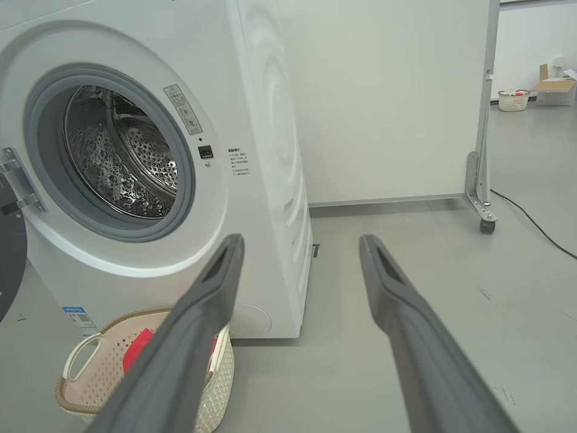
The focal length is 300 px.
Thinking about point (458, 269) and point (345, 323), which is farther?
point (458, 269)

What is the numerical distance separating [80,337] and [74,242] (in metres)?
0.371

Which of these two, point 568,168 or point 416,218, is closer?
point 416,218

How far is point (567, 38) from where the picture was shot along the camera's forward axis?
9.222ft

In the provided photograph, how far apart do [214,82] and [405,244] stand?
839 millimetres

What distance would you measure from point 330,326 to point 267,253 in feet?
1.009

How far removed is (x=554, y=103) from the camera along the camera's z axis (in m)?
2.824

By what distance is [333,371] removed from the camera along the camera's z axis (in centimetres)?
62.8

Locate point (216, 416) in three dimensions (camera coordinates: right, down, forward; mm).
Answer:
(-136, 377, 525)

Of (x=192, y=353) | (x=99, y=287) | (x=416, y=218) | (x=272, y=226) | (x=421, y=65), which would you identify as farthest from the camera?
(x=416, y=218)

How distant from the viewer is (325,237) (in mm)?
1173

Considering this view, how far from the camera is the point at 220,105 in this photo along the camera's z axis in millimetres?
471

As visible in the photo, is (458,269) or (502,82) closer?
(458,269)

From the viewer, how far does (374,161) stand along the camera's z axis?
1138mm

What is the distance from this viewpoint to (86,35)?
46.3 cm

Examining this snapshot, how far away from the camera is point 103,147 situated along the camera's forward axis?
62.8 cm

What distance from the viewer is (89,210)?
0.630 m

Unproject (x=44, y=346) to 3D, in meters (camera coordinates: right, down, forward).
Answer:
(-0.717, 0.380, 0.815)

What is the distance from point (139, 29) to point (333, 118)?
0.760m

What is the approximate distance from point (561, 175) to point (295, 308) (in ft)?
4.877

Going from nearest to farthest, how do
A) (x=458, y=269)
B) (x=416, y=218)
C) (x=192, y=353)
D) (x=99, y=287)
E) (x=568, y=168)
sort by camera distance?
1. (x=192, y=353)
2. (x=99, y=287)
3. (x=458, y=269)
4. (x=416, y=218)
5. (x=568, y=168)

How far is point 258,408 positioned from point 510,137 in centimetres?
233.1

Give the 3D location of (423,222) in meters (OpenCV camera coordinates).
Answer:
(0.529, 0.023, 1.150)
